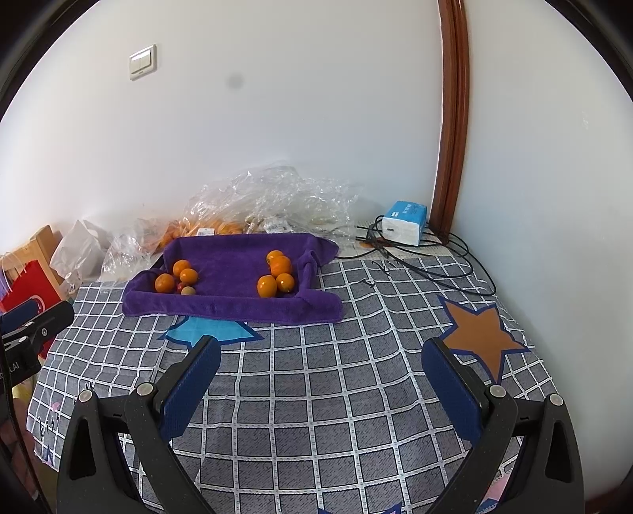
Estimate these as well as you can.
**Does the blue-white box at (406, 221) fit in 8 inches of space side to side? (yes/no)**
yes

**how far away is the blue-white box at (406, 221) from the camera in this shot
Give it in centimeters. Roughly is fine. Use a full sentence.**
Relative to the camera, the blue-white box at (406, 221) sits at a depth of 51 centimeters.

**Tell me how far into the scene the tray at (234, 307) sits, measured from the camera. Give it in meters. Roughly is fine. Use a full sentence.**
The distance between the lens and the tray at (234, 307) is 0.35 meters.

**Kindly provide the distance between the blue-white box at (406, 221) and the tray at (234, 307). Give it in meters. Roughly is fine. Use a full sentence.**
The actual distance between the blue-white box at (406, 221) and the tray at (234, 307) is close to 0.39 meters.

